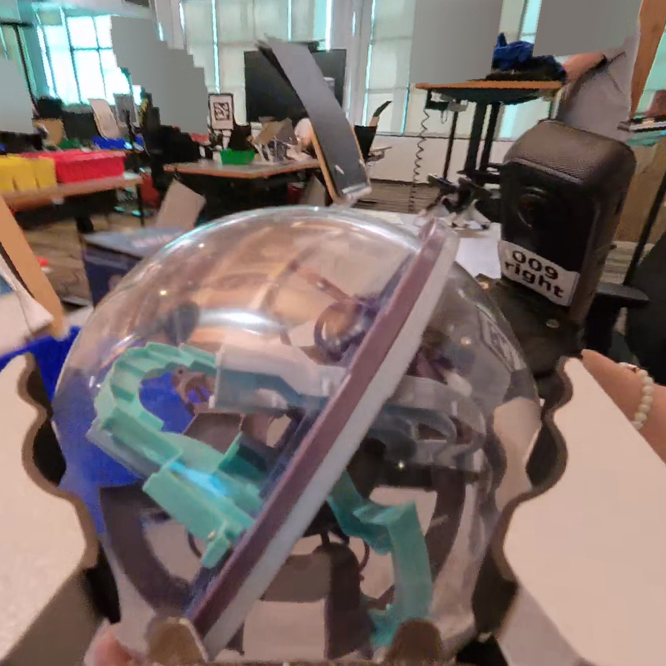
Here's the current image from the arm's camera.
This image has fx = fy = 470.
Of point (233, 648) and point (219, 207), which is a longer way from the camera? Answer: Point (219, 207).
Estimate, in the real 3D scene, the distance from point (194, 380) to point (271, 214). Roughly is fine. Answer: 0.06 m.
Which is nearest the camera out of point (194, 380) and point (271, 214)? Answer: Point (194, 380).
